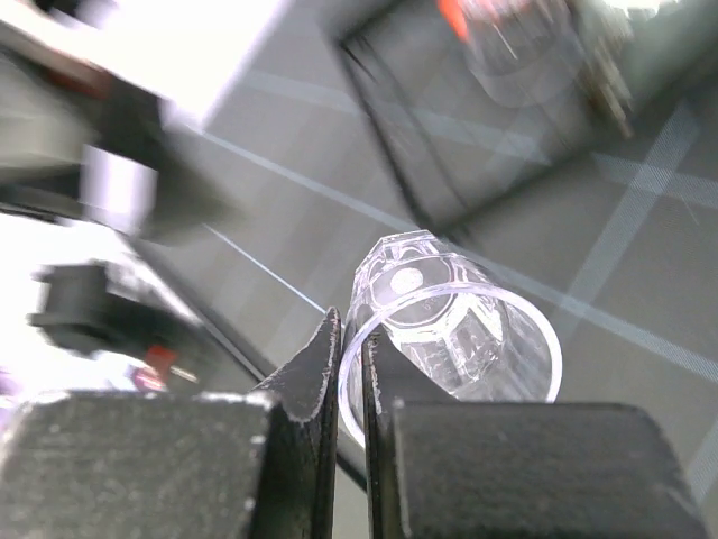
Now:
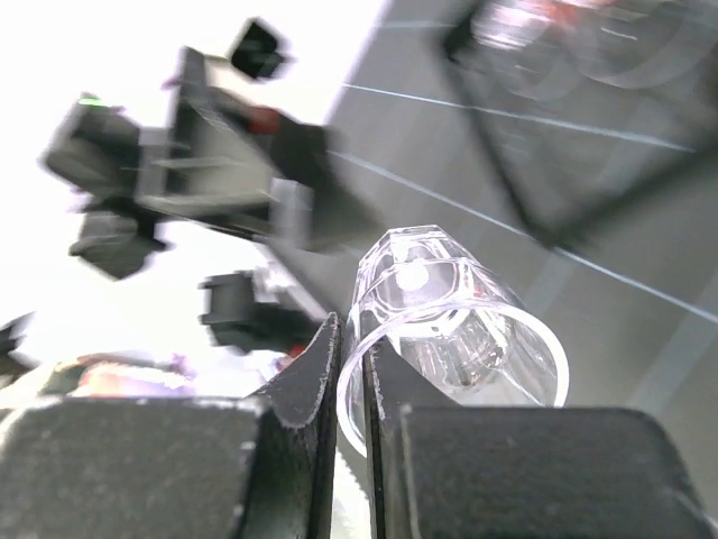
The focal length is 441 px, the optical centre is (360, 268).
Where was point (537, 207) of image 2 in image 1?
[427, 201]
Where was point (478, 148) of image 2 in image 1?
[371, 144]
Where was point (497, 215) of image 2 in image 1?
[389, 208]
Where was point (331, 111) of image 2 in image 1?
[218, 100]
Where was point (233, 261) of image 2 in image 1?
[91, 255]
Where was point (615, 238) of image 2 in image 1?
[498, 231]
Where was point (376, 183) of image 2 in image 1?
[263, 174]
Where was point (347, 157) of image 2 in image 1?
[233, 147]
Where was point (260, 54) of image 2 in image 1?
moved
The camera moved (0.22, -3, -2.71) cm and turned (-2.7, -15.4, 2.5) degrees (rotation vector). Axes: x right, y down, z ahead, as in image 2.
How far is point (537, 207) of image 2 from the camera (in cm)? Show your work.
Match in image 1: (427, 201)
Lens distortion: small
Without the rotation = (427, 201) rotated by (2.7, 15.4, -2.5) degrees = (554, 167)
Parallax in y = 167 - 207 = -40 px
Pixels from centre = 167 - 268 = -101 px
Depth = (focal length * move down - pixels from centre * move ahead) / parallax = (441 * (-3) - (-101) * (-2.71)) / (-40) = (-1323 - 273.71) / (-40) = -1596.71 / (-40) = 39.9 cm
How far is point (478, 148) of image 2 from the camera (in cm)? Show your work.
Match in image 1: (371, 144)
Lens distortion: small
Without the rotation = (371, 144) rotated by (2.7, 15.4, -2.5) degrees = (488, 112)
Parallax in y = 112 - 148 = -36 px
Pixels from centre = 112 - 268 = -156 px
Depth = (focal length * move down - pixels from centre * move ahead) / parallax = (441 * (-3) - (-156) * (-2.71)) / (-36) = (-1323 - 422.76) / (-36) = -1745.76 / (-36) = 48.5 cm
